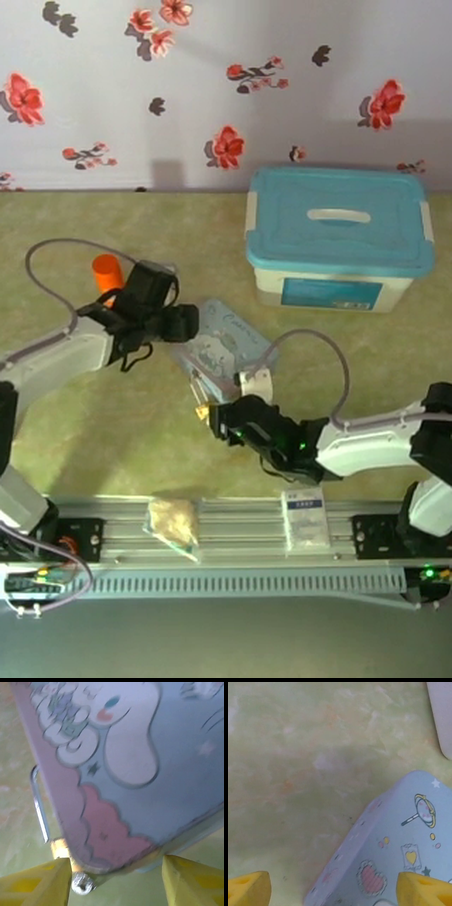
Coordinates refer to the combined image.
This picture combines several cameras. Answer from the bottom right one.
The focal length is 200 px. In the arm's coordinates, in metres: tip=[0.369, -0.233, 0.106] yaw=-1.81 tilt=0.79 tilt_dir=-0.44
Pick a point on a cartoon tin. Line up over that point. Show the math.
Cartoon tin: at (414, 856)
Spot straight below the gripper: (313, 864)
Offset right in the image ≈ 0.051 m
Offset up in the image ≈ 0.006 m
Image right, in the arm's axes = (cos(yaw), sin(yaw)) = (cos(-1.81), sin(-1.81)) = (-0.237, -0.972)
Image up, in the arm's axes = (-sin(yaw), cos(yaw)) = (0.972, -0.237)
Move = offset right · image right + offset up · image up = 0.051 · (-0.237, -0.972) + 0.006 · (0.972, -0.237) = (-0.006, -0.051) m
New position = tip + move = (0.369, -0.233) + (-0.006, -0.051) = (0.363, -0.284) m
Length of the move = √((-0.006)² + (-0.051)²) = 0.051 m
Lined up already (within 0.02 m)? 0.051 ≥ 0.02, so no
